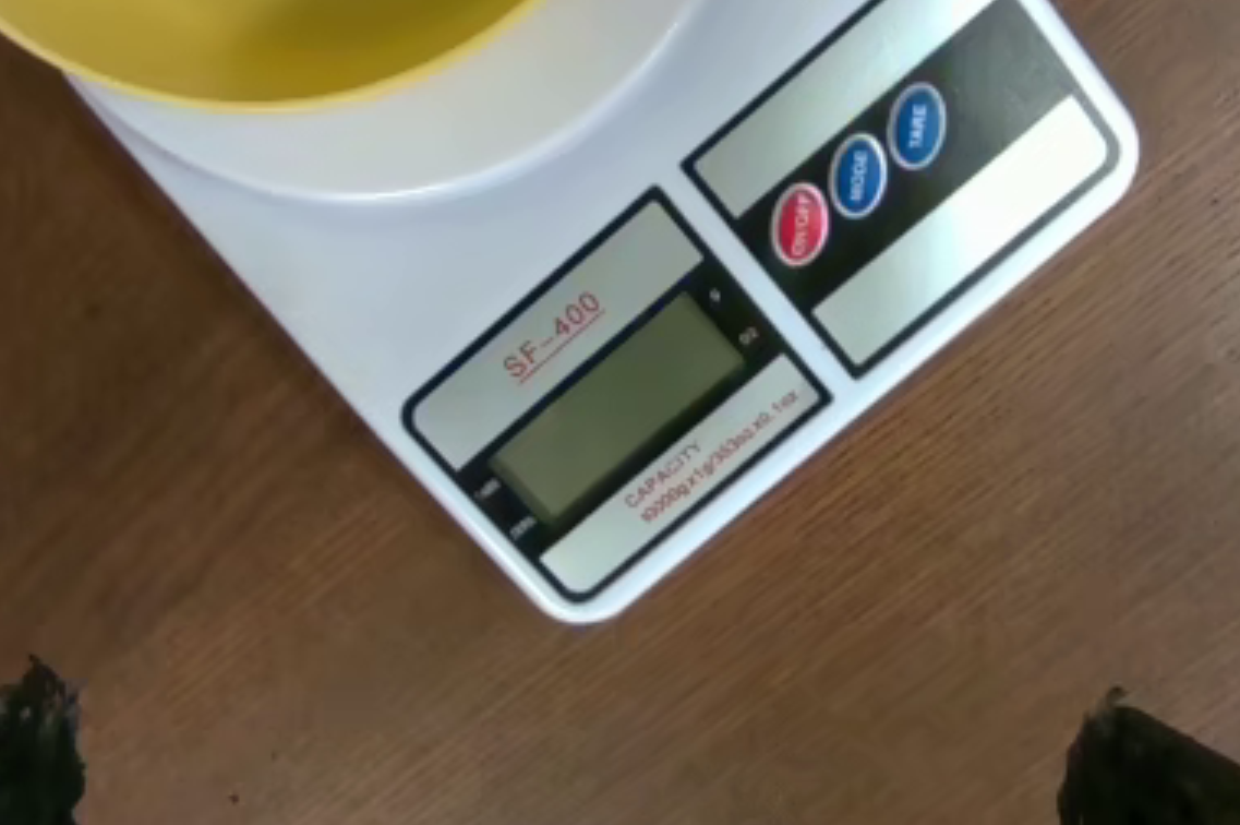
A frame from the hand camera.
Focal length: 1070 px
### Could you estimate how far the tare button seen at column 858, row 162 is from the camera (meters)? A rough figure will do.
0.20 m.

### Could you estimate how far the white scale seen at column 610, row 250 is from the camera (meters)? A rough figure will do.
0.21 m.

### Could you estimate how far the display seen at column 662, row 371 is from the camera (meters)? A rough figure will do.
0.21 m.

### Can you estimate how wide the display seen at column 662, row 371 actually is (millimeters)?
18 mm.

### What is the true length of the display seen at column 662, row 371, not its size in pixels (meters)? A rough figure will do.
0.05 m.

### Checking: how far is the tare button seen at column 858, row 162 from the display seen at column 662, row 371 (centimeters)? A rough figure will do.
6 cm.

